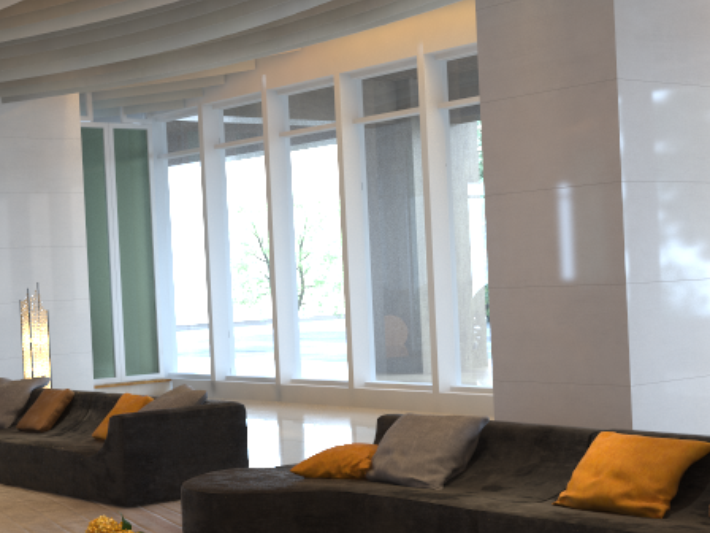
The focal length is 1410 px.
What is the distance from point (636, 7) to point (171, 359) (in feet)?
35.4

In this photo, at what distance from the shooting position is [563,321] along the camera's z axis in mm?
8910

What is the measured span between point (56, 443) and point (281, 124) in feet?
22.8

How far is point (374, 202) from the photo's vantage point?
14772mm

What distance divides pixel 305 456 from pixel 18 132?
7.14 meters

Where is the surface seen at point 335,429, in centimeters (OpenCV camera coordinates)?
(-17, 147, 1276)

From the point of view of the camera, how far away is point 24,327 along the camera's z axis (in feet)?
41.6

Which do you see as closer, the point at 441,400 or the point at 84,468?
the point at 84,468

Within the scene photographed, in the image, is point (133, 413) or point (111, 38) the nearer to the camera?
point (133, 413)

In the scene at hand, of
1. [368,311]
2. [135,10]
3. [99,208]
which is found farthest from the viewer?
[99,208]

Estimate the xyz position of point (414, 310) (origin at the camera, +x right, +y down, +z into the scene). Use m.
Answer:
(0.61, 0.45, 14.31)

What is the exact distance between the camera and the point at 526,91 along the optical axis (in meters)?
9.11

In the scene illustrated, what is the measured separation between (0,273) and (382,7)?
6.55 meters

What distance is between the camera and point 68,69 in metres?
14.0

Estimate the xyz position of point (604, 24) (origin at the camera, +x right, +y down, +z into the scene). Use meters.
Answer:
(1.53, -1.48, 8.55)

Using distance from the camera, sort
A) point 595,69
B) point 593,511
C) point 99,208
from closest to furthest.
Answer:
point 593,511 → point 595,69 → point 99,208

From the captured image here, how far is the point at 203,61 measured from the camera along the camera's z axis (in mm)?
13976

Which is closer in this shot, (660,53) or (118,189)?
(660,53)

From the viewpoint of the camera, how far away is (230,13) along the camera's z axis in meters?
12.1

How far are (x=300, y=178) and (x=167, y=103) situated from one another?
252cm

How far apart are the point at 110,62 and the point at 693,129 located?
6.60 metres

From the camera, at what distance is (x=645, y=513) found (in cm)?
580

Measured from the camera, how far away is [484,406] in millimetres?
13175
